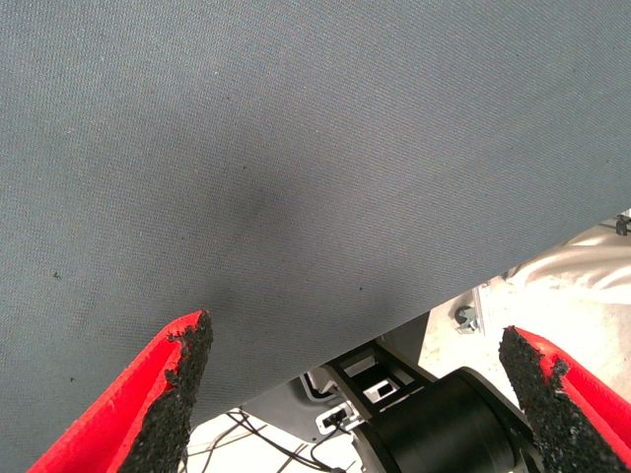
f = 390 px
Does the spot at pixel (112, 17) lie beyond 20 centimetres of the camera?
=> No.
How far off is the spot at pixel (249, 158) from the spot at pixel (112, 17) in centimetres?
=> Around 5.6 centimetres.
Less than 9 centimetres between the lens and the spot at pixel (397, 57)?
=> No.
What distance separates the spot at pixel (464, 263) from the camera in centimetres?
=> Around 18.1 centimetres.
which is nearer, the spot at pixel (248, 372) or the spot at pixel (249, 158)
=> The spot at pixel (249, 158).
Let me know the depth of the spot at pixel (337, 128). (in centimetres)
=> Around 14.3 centimetres.
